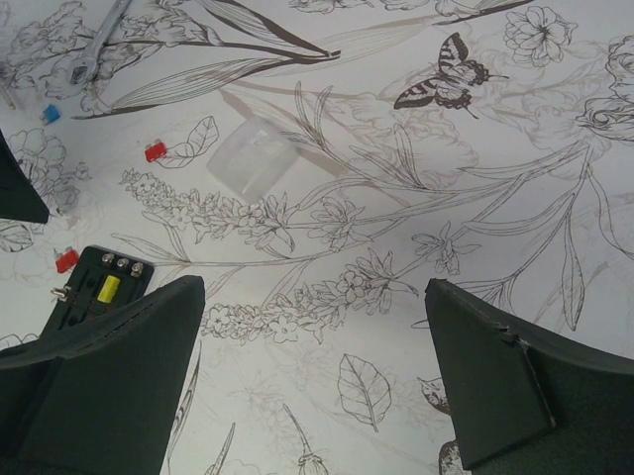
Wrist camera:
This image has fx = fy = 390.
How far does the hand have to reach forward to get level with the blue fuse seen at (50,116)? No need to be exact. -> 0.27 metres.
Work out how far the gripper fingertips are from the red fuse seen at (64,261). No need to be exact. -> 0.28 metres.
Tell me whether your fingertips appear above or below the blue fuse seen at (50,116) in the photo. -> Below.
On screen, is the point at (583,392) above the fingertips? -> No.
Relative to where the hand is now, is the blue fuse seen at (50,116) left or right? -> Left.
